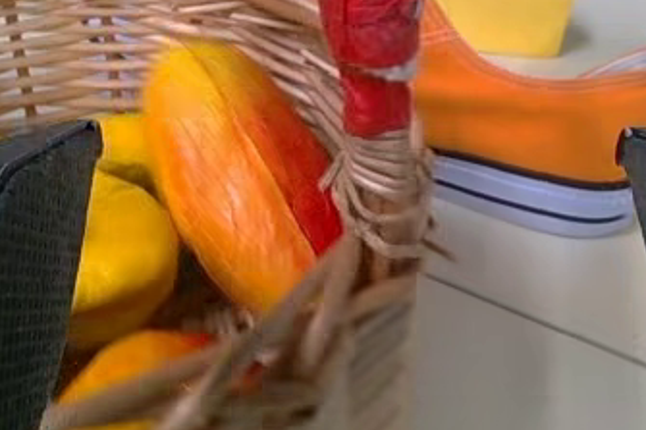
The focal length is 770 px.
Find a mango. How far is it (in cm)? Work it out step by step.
Pixel: (240, 164)
Opposite edges: (171, 214), (301, 121)
Size in the image = √((301 - 171)² + (214 - 121)²) = 160 px
Actual size ≈ 5.1 cm
Depth = focal length · actual size / size in the image = 770 · 5.1 / 160 = 24.5 cm
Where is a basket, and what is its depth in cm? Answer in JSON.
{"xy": [4, 31], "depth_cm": 26.8}
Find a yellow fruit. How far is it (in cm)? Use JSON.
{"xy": [128, 261], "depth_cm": 21.7}
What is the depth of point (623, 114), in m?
0.31
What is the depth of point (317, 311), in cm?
13.8
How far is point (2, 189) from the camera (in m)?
0.07
